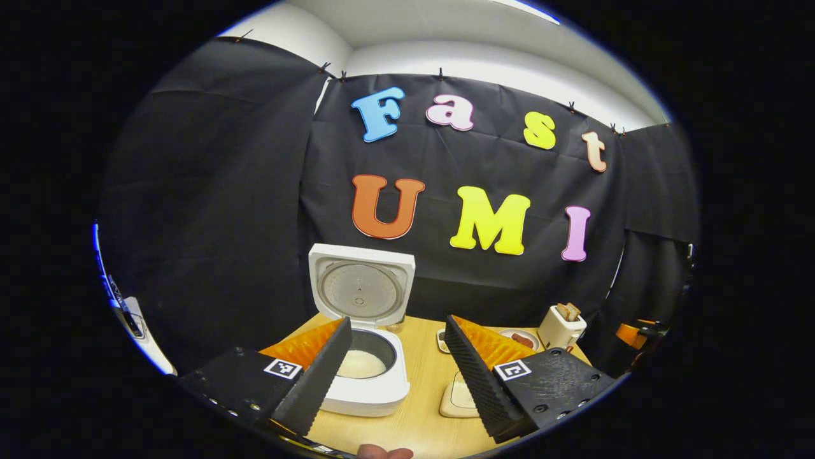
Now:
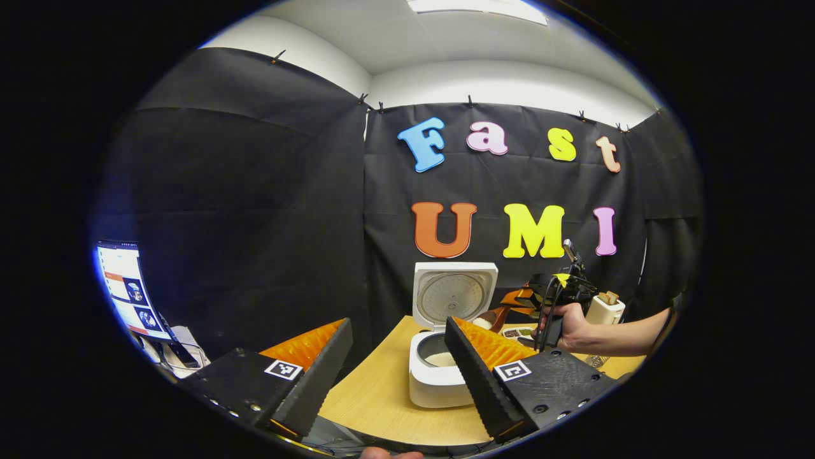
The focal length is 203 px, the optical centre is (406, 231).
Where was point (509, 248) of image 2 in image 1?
[458, 236]
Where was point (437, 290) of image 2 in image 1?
[340, 279]
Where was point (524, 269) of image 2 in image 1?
[473, 262]
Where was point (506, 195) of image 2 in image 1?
[462, 176]
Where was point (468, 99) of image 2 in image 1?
[439, 72]
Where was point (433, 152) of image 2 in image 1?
[386, 121]
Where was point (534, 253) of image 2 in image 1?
[487, 246]
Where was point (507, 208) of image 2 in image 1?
[461, 190]
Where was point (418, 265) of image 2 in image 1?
[314, 248]
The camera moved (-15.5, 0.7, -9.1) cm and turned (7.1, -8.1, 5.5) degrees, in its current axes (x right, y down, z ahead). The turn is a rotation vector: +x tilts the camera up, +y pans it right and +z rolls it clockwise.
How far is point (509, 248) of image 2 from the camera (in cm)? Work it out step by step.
In image 1: (458, 236)
Lens distortion: too large to triangulate
Depth ~ 87.1 cm
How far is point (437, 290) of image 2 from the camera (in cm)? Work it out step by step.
In image 1: (340, 279)
Lens distortion: too large to triangulate
Depth ~ 50.9 cm
